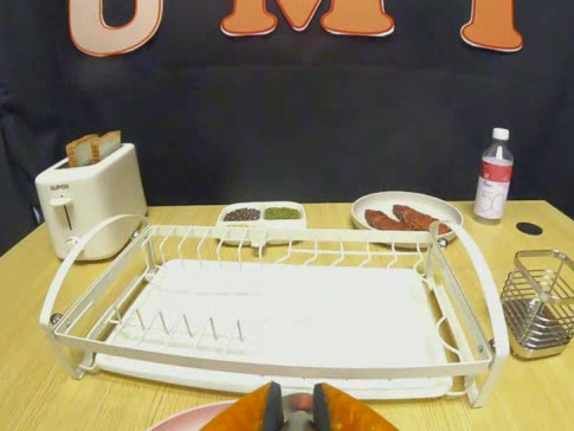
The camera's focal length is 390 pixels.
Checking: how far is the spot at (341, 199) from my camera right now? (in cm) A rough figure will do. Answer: 83 cm.
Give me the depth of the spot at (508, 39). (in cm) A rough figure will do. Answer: 65 cm from the camera.
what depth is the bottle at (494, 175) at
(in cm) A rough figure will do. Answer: Estimated at 60 cm.
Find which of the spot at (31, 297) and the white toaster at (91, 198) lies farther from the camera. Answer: The more distant is the white toaster at (91, 198).
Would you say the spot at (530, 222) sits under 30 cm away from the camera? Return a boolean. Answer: false
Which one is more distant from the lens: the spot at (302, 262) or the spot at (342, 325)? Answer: The more distant is the spot at (302, 262).
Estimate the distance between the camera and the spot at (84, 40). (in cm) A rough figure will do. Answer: It's 69 cm away.
